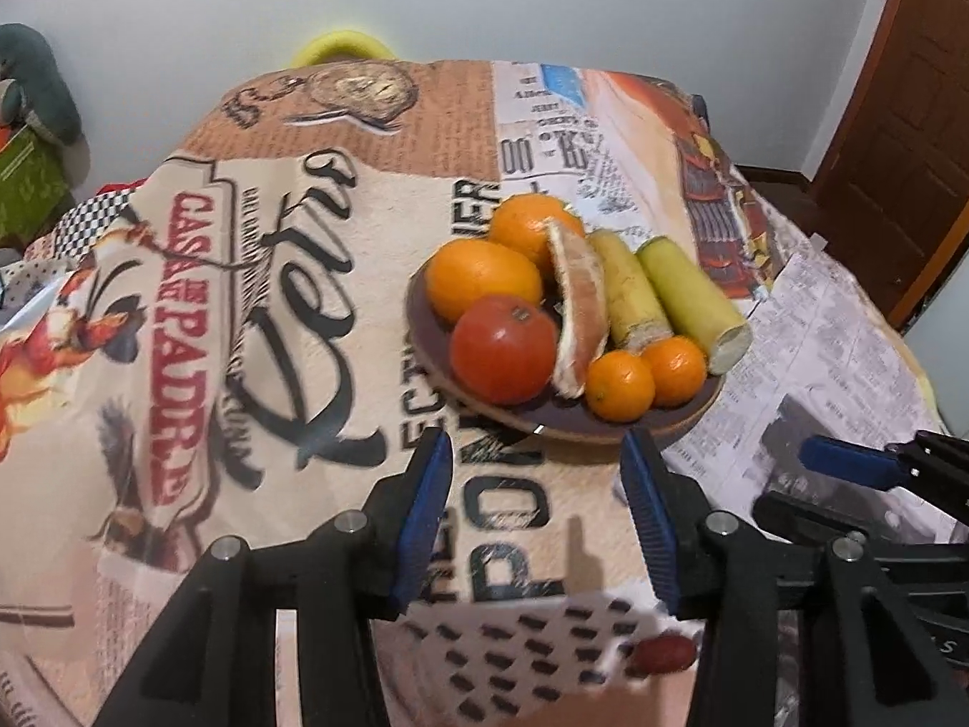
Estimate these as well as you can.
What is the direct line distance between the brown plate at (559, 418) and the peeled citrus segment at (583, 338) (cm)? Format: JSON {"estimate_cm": 4.4}
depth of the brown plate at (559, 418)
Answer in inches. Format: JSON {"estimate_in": 7.8}
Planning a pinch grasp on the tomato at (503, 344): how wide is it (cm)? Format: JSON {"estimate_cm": 4.6}
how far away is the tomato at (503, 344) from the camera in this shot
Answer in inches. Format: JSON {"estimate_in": 7.1}
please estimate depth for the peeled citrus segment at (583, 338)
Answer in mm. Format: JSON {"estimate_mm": 219}
